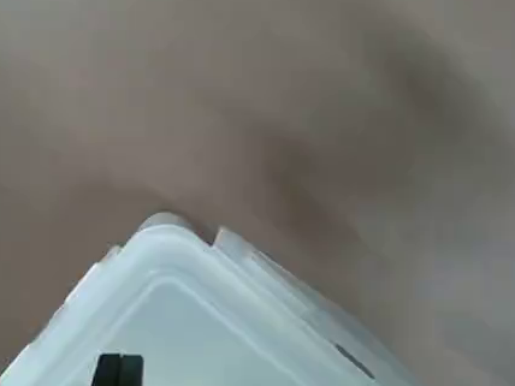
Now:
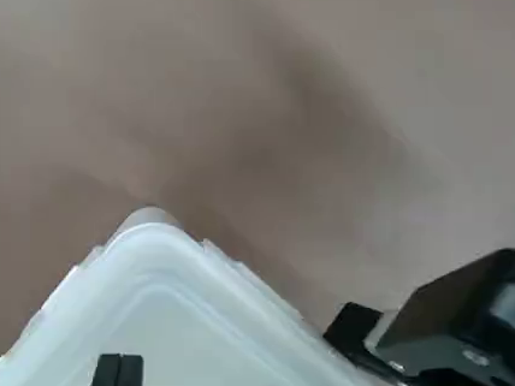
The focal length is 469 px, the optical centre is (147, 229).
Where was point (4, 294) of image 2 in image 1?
[29, 291]
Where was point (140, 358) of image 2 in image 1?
on the gripper
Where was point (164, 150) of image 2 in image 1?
[183, 158]
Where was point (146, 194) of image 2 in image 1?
[165, 199]
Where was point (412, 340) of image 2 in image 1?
moved
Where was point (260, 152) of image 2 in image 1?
[275, 160]
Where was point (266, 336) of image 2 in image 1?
[272, 332]
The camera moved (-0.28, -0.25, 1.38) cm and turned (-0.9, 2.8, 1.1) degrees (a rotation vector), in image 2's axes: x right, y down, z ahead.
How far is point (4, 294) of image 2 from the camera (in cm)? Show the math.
Match in image 1: (29, 291)
Lens distortion: small
Corrected for the turn = (29, 291) rotated by (0.9, -2.8, -1.1) degrees = (6, 287)
Parallax in y = 287 - 294 = -7 px, too small to triangulate
Estimated depth ~ 29.3 cm
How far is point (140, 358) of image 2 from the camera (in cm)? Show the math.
Match in image 1: it moves with the camera, so can't triangulate
Estimated depth ~ 14.6 cm
